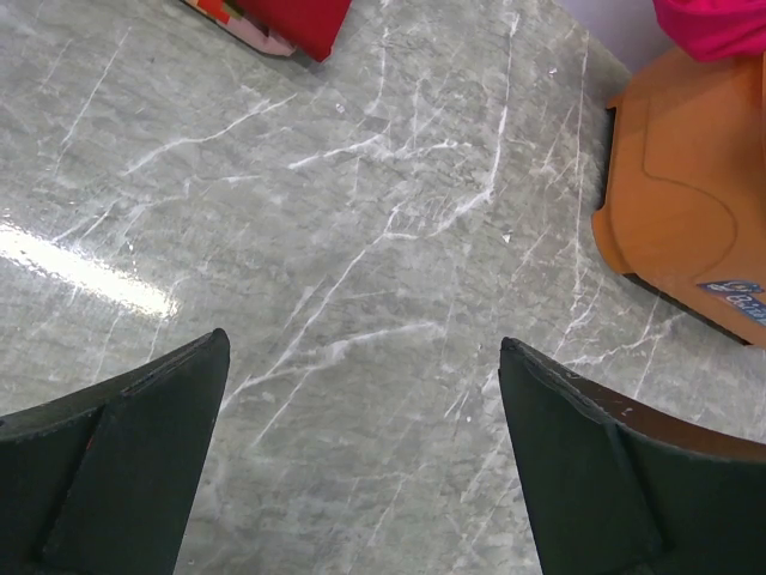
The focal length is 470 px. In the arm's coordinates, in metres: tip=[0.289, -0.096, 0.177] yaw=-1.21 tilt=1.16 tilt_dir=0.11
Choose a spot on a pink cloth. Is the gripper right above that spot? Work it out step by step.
Pink cloth: at (711, 29)
Spot straight below the gripper: (240, 367)
Error right in the picture ~ 0.282 m
Error up in the picture ~ 0.245 m
Picture right, in the arm's axes = (cos(yaw), sin(yaw)) = (cos(-1.21), sin(-1.21)) = (0.353, -0.936)
Picture up, in the arm's axes = (-sin(yaw), cos(yaw)) = (0.936, 0.353)
Move = error right * picture right + error up * picture up = 0.282 * (0.353, -0.936) + 0.245 * (0.936, 0.353) = (0.329, -0.177) m
Goal = tip + move = (0.289, -0.096) + (0.329, -0.177) = (0.618, -0.273) m
Length of the move = sqrt(0.329**2 + (-0.177)**2) = 0.374 m
Lined up (within 0.02 m)? 0.374 >= 0.02, so no
